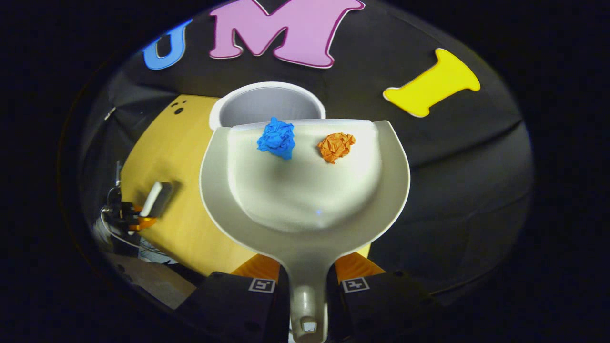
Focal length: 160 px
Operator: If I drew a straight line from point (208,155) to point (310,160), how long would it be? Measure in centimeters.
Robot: 11.2 centimeters.
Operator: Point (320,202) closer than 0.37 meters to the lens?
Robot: Yes.
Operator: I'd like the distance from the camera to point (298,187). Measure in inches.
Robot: 6.1 inches.
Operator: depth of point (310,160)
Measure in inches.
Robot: 6.4 inches.
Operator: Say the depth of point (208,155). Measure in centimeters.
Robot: 13.7 centimeters.
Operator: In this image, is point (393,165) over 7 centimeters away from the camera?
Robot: Yes.
